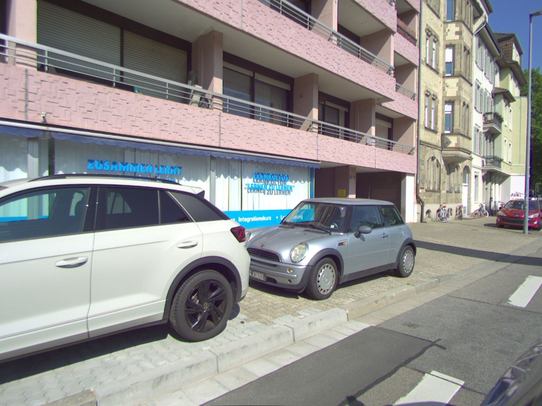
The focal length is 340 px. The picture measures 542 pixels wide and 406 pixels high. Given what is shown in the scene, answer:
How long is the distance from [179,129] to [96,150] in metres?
1.93

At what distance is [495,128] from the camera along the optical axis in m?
31.1

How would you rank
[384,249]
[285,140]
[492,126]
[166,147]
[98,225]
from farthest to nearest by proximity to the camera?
[492,126] > [285,140] > [166,147] > [384,249] > [98,225]

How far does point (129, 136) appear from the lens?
6976 millimetres

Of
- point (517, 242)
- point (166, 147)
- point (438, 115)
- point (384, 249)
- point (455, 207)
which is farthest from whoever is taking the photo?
point (455, 207)

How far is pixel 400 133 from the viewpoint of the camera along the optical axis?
1886cm

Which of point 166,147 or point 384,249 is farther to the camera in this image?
point 166,147

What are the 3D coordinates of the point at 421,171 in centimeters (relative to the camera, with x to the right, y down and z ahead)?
(816, -165, 1881)

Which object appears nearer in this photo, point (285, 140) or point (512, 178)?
point (285, 140)

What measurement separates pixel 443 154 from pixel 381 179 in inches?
198

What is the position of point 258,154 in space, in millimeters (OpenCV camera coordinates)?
(-365, -1368, 9726)

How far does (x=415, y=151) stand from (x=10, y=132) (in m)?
17.7

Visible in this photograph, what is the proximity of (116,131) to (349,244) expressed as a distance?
5.16 metres

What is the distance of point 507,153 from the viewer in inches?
1300

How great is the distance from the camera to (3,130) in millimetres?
5427

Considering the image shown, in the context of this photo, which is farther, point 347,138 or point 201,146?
point 347,138

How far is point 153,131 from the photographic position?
7.52 m

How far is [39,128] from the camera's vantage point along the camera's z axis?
5802mm

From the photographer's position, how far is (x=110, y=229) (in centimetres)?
271

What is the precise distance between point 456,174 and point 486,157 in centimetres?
939

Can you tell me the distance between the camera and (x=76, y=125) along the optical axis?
6.32 meters

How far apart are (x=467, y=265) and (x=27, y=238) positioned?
879cm

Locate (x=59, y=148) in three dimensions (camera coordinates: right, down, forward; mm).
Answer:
(-4221, -1041, 6453)
